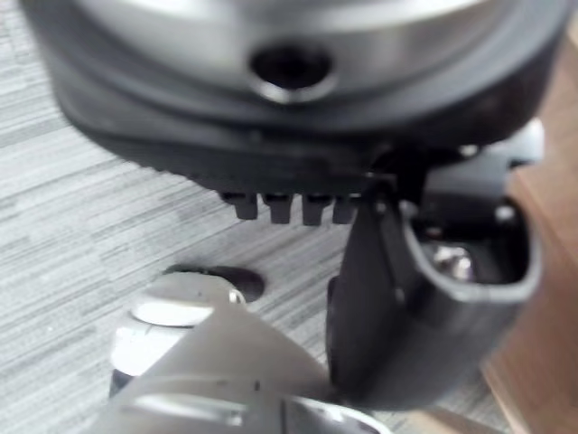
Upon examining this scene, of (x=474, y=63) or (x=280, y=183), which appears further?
(x=280, y=183)

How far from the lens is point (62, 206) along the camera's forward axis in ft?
1.705

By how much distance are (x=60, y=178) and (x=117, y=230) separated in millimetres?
152

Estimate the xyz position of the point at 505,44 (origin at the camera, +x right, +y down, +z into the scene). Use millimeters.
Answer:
(31, -29, 40)

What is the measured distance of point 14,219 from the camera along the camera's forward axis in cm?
49.7

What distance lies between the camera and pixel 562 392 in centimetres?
61.7

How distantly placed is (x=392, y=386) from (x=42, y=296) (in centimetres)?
65.1

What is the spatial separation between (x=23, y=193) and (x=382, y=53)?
0.724 meters

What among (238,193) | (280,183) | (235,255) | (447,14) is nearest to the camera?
(447,14)

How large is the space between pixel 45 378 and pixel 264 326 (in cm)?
53.9

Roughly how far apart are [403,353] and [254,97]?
58 millimetres

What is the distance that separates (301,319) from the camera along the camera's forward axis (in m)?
0.581

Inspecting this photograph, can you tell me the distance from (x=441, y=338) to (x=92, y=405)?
640 mm

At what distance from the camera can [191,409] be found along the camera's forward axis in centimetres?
10.1

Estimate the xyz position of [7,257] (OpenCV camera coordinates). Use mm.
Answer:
(-540, 41, 483)

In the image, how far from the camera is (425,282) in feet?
0.154

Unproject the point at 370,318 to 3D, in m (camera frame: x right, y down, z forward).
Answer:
(0.016, 0.020, 0.062)

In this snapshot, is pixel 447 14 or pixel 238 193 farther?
pixel 238 193

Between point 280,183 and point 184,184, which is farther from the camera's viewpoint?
point 184,184

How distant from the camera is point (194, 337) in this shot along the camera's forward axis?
16.3 centimetres

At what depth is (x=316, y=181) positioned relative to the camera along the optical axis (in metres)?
0.068

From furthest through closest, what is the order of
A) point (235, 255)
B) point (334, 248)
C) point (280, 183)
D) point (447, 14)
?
point (334, 248) → point (235, 255) → point (280, 183) → point (447, 14)

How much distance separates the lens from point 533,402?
0.601 meters
